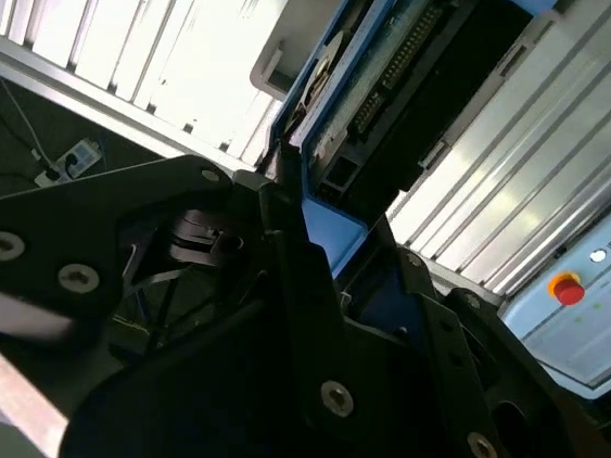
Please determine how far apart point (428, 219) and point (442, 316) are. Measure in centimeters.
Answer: 41.1
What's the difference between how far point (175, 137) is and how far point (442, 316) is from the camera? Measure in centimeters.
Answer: 33.2
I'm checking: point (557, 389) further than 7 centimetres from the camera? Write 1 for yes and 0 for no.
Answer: 1
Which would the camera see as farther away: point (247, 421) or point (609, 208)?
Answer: point (609, 208)
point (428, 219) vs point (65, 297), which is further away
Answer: point (428, 219)
